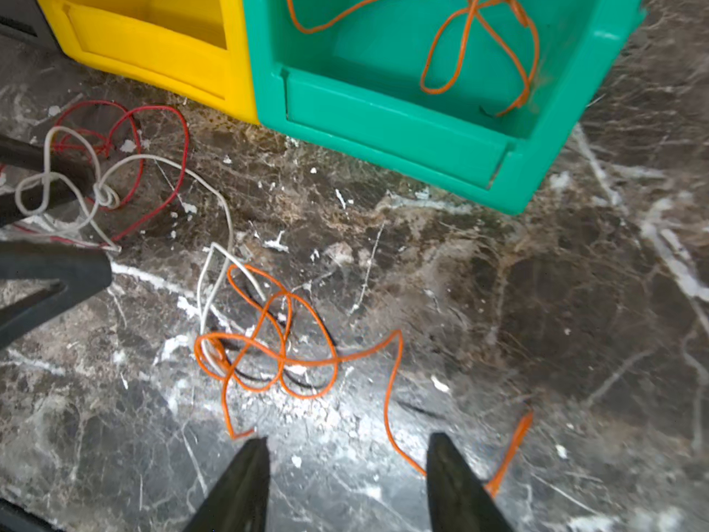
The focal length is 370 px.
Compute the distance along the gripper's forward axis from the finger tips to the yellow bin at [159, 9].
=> around 19.1 cm
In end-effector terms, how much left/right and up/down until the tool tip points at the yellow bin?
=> left by 11.3 cm, then up by 10.7 cm
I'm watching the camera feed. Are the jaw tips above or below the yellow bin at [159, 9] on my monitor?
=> below
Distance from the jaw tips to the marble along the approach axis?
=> around 6.8 cm
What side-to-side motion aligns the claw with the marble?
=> right by 13.5 cm
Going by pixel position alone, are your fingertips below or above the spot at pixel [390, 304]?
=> below
